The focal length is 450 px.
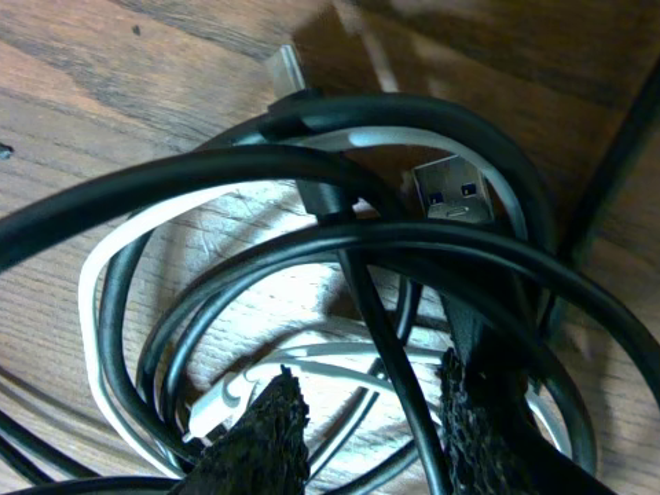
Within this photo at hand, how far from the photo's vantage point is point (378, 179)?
0.249 feet

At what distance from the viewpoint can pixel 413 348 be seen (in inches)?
4.00

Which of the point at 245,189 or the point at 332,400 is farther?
the point at 332,400

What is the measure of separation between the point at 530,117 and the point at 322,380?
0.077 metres

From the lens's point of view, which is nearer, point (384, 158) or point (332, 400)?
point (384, 158)

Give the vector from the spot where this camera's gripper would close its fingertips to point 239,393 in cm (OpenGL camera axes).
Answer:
(-2.9, -0.4, -2.4)

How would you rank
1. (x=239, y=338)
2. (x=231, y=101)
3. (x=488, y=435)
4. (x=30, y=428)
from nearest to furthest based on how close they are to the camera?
(x=488, y=435) < (x=231, y=101) < (x=239, y=338) < (x=30, y=428)

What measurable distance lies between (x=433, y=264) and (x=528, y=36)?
0.040m

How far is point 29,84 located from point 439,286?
9.5 centimetres

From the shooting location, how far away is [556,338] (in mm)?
91

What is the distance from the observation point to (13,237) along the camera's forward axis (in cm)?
5.0

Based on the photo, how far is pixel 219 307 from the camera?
0.337 feet

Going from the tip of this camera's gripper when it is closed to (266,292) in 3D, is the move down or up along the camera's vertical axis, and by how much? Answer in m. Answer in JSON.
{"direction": "up", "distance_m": 0.024}

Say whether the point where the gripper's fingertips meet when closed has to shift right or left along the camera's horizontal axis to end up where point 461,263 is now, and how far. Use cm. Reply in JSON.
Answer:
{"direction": "right", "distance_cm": 1.8}

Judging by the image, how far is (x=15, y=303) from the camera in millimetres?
134

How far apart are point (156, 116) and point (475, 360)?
0.080 m

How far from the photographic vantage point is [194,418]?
0.127 m

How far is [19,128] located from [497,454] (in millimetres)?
117

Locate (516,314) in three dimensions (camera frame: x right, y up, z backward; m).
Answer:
(0.034, -0.012, -0.078)

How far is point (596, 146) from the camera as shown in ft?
0.239

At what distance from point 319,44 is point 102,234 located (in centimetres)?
7.2

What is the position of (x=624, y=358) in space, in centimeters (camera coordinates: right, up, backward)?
(6.2, -2.3, -8.9)

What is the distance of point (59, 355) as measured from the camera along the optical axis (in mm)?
140

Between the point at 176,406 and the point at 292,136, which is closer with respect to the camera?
the point at 292,136

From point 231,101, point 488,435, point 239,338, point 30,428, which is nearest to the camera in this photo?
point 488,435

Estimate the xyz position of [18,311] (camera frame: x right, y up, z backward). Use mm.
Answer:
(-91, -19, -135)

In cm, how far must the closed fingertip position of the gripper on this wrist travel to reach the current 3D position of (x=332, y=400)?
2.3
